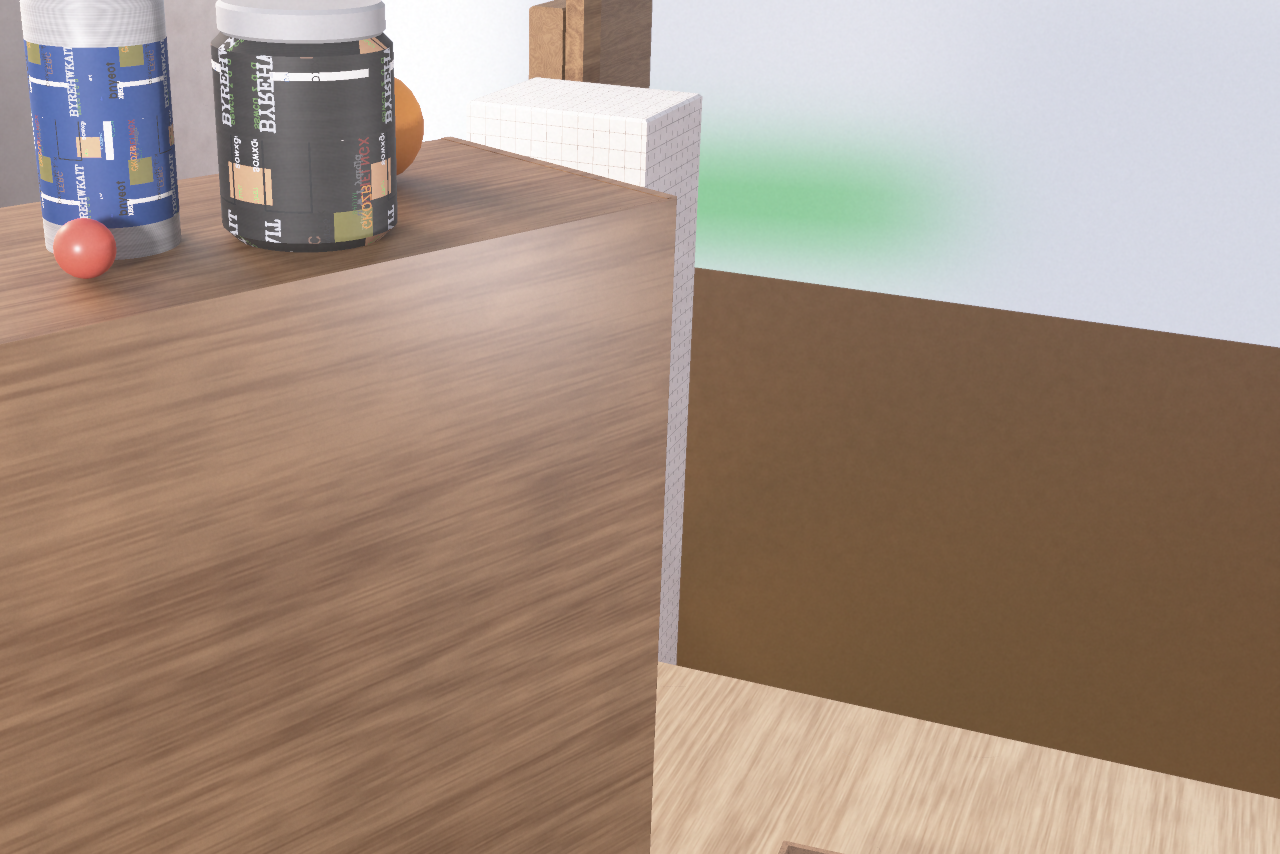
the spot at 1272,542 depth estimate: 3750 mm.
the spot at 1272,542–the jar at 305,123 distance: 3428 mm.
spatial distance the spot at 963,685 to the ball at 84,248: 2609 mm.
sensor-to-jar at 305,123 distance: 749 mm.
the spot at 113,31 vs the spot at 963,685 nearer: The spot at 113,31.
the ball at 84,248 depth estimate: 711 mm.
the spot at 119,210 distance from viewpoint: 748 mm.
camera depth of the spot at 279,210: 764 mm.
